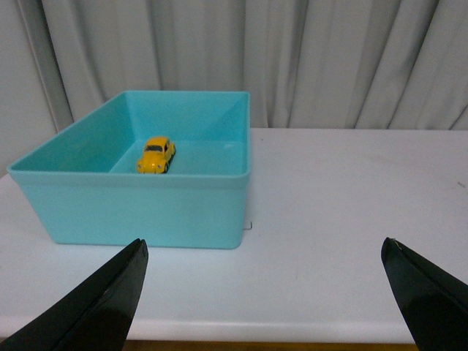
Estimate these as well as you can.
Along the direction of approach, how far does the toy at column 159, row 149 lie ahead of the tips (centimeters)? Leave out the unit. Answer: 38.4
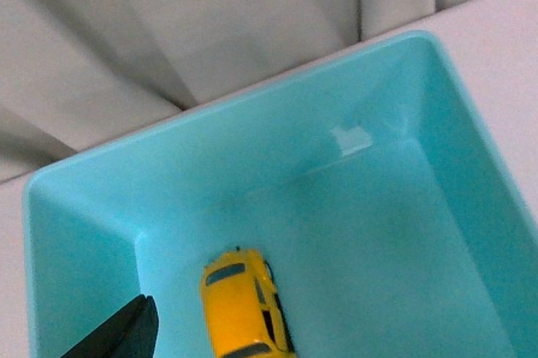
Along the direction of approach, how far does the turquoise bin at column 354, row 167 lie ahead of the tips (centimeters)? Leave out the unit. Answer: 22.9
